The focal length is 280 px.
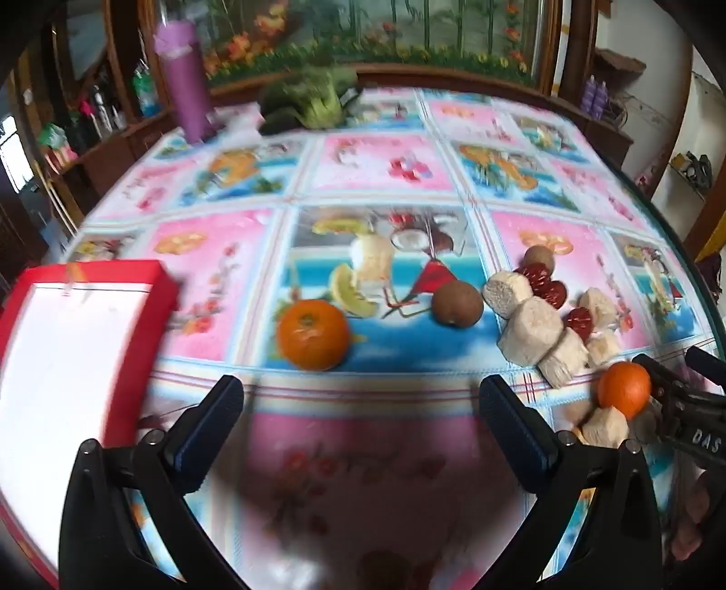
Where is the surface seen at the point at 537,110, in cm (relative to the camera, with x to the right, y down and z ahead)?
(33.2, -35.5, 35.3)

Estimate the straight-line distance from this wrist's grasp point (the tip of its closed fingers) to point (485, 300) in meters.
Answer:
0.077

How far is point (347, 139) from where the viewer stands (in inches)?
10.70

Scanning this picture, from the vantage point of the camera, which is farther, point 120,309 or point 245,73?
point 245,73

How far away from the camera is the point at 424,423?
0.350 ft

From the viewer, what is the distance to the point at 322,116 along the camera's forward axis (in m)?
0.268

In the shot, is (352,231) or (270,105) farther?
(270,105)

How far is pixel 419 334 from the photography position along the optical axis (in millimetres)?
132

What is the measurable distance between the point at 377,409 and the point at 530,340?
0.073m

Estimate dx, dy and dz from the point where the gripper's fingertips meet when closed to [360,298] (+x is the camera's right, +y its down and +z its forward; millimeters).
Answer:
(0, -35, 15)

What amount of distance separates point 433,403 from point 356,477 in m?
0.045

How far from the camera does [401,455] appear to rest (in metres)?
0.099

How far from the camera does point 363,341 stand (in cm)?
13.1

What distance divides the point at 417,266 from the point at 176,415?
15.3cm

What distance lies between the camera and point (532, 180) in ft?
0.742

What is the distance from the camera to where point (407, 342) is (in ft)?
0.426

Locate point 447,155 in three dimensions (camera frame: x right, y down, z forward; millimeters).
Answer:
(88, -145, 245)

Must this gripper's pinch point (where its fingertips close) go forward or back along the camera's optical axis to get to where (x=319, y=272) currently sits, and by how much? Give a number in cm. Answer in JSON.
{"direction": "forward", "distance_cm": 2.6}

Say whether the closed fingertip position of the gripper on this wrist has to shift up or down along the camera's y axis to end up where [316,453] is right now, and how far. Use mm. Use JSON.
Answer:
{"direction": "down", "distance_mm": 28}

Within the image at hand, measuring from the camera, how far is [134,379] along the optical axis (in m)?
0.102

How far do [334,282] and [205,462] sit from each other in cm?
11.0

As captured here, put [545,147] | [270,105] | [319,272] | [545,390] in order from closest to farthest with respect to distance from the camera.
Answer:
[545,390]
[319,272]
[270,105]
[545,147]

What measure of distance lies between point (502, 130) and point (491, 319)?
1.100 ft

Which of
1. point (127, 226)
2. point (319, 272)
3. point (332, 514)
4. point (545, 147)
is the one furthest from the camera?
point (545, 147)

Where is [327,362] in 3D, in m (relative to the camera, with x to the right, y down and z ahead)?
(-0.013, 0.026, 0.112)

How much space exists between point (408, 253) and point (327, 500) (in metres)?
0.137
